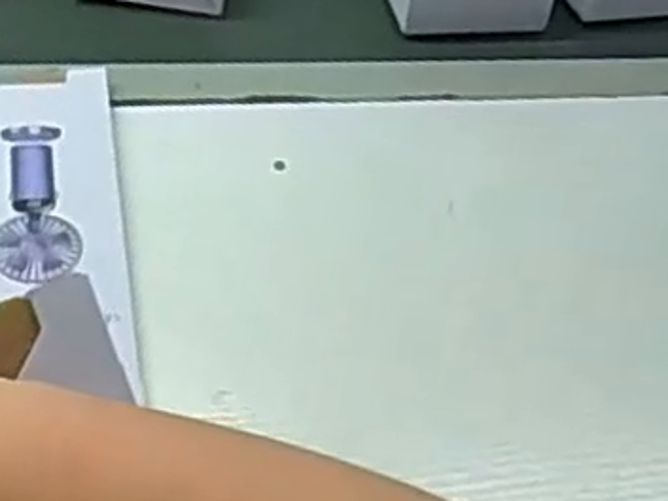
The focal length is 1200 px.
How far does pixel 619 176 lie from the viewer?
0.67m

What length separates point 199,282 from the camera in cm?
59.8

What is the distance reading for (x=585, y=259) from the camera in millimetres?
632

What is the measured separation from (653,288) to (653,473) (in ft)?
0.37

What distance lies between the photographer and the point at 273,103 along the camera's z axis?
0.69m

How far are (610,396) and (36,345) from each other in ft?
0.90

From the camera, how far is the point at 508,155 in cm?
67.2

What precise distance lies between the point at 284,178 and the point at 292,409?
0.15 meters

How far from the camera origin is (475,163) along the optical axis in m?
0.67

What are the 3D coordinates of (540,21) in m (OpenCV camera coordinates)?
(0.128, -0.143, 0.745)

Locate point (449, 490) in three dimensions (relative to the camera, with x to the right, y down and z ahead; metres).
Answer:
(0.050, 0.105, 0.535)

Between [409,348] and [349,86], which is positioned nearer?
[409,348]

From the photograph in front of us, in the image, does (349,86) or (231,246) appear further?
(349,86)

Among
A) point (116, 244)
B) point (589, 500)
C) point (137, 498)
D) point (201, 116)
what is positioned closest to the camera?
point (137, 498)

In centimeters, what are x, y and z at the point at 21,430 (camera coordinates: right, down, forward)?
(-8.9, 5.1, 34.2)

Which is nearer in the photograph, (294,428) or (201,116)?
(294,428)

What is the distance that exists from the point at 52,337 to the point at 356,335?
0.18m

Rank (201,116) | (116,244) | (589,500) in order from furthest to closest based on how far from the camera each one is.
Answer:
(201,116)
(116,244)
(589,500)

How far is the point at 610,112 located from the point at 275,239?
0.22m

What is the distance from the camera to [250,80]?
0.70 metres

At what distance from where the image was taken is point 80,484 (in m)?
0.33

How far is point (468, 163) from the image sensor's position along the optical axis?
0.67 metres

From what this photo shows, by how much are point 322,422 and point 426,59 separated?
283 mm
